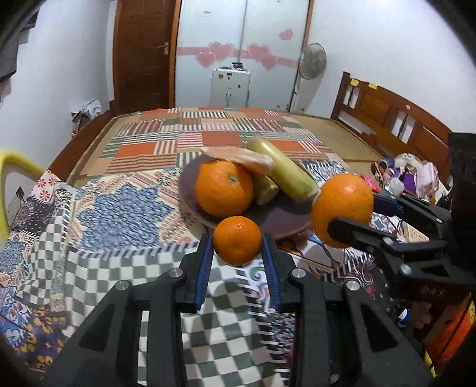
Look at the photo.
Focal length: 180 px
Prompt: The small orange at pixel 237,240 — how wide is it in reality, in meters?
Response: Around 0.032 m, I'd say.

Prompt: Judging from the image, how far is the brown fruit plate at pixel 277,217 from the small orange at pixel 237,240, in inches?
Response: My estimate is 4.7 in.

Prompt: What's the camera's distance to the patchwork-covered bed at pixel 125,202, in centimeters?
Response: Somewhere near 22.3 cm.

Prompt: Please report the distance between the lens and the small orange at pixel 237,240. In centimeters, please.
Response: Roughly 11.0 cm.

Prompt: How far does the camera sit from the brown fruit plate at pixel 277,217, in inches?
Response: I'd estimate 8.6 in.

